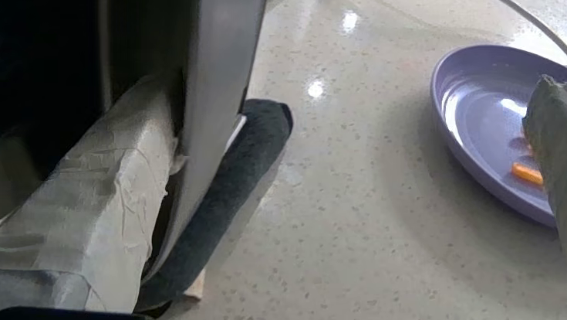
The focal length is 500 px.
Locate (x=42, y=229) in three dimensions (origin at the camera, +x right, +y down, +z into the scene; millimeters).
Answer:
(-37, 10, 80)

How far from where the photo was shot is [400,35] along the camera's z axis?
17.54 inches

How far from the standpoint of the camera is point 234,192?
0.266 m

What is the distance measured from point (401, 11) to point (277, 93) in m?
0.193

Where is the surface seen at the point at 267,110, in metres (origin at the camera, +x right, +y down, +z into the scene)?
(-0.010, -0.031, 0.313)

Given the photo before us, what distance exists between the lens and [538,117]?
12.2 centimetres

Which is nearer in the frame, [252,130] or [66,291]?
[66,291]

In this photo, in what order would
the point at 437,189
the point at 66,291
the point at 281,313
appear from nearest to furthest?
the point at 66,291 < the point at 281,313 < the point at 437,189

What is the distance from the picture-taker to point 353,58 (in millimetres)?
406

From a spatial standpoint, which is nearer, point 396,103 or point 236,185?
point 236,185

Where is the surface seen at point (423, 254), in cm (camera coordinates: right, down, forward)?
(8.2, 5.5, 29.3)

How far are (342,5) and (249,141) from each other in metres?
0.229

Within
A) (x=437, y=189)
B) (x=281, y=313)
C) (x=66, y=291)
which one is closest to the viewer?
(x=66, y=291)

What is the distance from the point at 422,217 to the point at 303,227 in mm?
78

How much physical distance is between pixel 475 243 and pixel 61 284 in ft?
0.923

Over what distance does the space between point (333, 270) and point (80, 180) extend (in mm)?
204

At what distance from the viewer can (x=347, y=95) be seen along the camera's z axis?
37.4 cm

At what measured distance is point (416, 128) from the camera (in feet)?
1.199

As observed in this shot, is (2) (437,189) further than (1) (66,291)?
Yes

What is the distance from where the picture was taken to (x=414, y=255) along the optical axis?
29.2 centimetres

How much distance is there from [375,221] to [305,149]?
6.5cm

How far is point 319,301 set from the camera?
0.262 m

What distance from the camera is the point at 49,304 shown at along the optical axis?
6.9 centimetres
